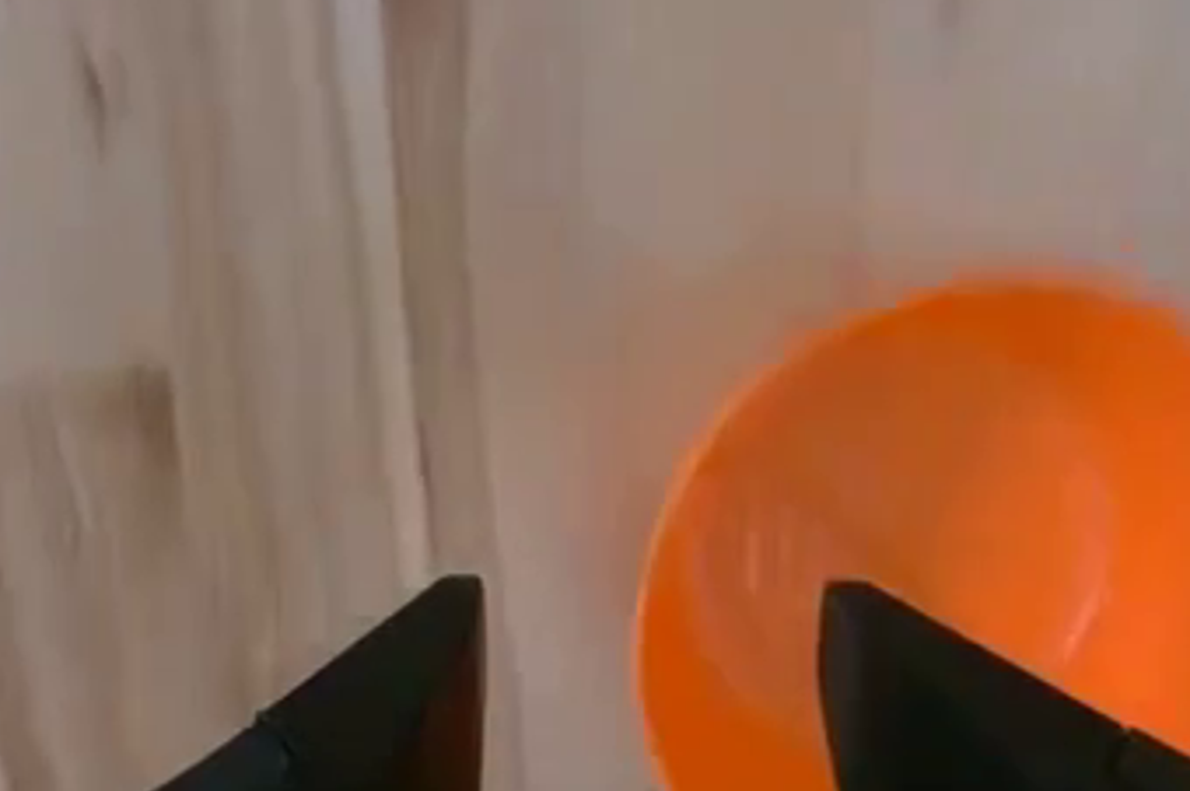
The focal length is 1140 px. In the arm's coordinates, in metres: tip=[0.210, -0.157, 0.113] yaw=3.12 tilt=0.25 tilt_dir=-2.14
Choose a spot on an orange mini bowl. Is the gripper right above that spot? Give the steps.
Orange mini bowl: pixel (1016, 453)
Going straight down, the gripper lands at: (544, 465)
Error right in the picture ≈ 0.096 m
Error up in the picture ≈ 0.001 m
Picture right, in the arm's axes = (cos(yaw), sin(yaw)) = (cos(3.12), sin(3.12)) = (-1.000, 0.022)
Picture up, in the arm's axes = (-sin(yaw), cos(yaw)) = (-0.022, -1.000)
Move = error right × picture right + error up × picture up = 0.096 × (-1.000, 0.022) + 0.001 × (-0.022, -1.000) = (-0.096, 0.001) m
Target = tip + move = (0.210, -0.157) + (-0.096, 0.001) = (0.114, -0.156) m
Distance to move = √((-0.096)² + 0.001²) = 0.096 m
Lined up (within 0.02 m)? 0.096 ≥ 0.02, so no
